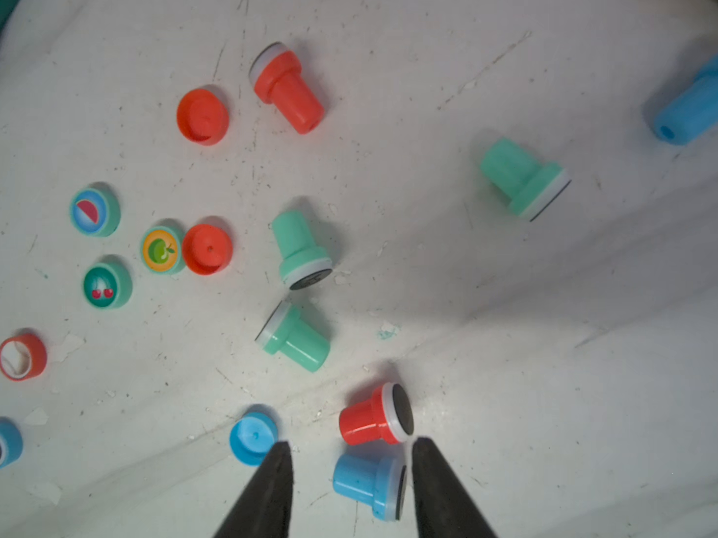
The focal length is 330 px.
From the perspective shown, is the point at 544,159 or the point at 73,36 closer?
the point at 544,159

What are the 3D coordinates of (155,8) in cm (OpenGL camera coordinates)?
(-11.4, 13.7, -18.1)

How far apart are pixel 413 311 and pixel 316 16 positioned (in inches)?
6.07

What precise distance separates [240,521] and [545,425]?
165mm

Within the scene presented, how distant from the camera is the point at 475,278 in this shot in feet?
0.568

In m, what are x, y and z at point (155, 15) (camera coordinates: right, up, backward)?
(-0.115, 0.133, -0.182)

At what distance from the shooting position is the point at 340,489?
17.1cm

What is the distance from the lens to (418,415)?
0.180m

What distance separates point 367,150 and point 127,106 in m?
0.142

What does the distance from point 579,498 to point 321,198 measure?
0.200m

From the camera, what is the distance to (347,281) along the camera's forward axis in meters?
0.180

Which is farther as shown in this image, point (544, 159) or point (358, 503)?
point (358, 503)

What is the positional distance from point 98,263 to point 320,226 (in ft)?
0.456

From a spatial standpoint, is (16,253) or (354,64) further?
(16,253)

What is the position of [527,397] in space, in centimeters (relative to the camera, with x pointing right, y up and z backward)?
(8.7, -6.2, -17.4)

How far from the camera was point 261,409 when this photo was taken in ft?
0.621

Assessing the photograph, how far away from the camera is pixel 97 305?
18.8 cm

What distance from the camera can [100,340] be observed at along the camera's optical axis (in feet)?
0.648

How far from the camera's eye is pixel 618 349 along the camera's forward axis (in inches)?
6.63

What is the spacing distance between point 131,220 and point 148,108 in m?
0.061

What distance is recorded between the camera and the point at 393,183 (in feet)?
0.572
